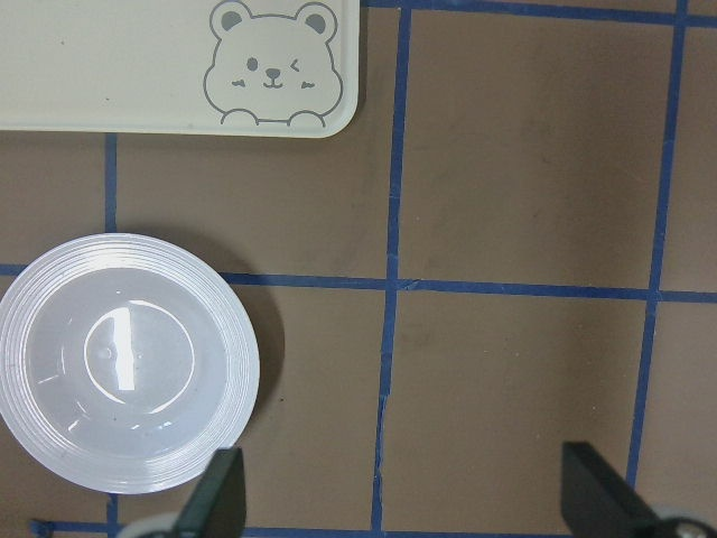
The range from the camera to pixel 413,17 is 436 mm.
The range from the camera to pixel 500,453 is 484 mm.
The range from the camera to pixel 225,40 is 431 mm.
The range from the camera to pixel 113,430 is 458 mm.
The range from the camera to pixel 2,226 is 446 mm.
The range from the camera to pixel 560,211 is 460 mm.
